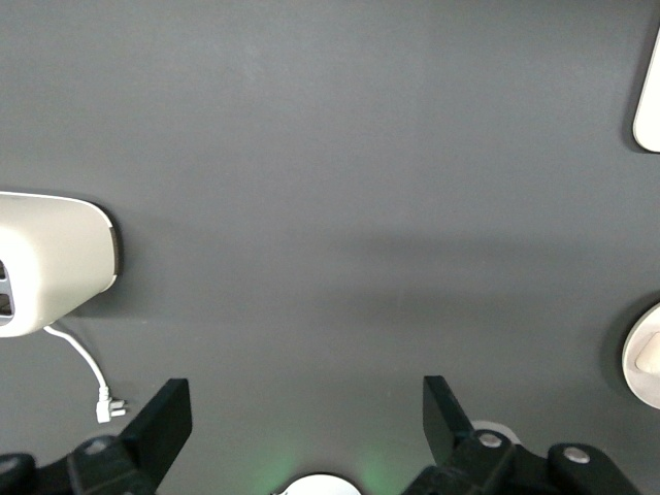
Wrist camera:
Need depth of the white appliance at (52,263) from the camera. Give it in cm. A rough figure will do. Write numbers in words.

Forty-three centimetres

Given the surface at (320,477) and the surface at (292,167), return the one farther from the camera.

The surface at (320,477)

Depth estimate for the surface at (464,180), please. Give it in cm. A rough figure will do. Write numbers in words.

Fifty-three centimetres

Find the depth of the surface at (263,434). Give it in cm. A rough figure will do. Write numbers in words.

Sixty-five centimetres

Pick the nearer of the surface at (28,233) and the surface at (526,359).

The surface at (28,233)

For this image, determine the depth of the surface at (624,180). Give it in cm. A rough figure will do. Write numbers in words.

Fifty-two centimetres

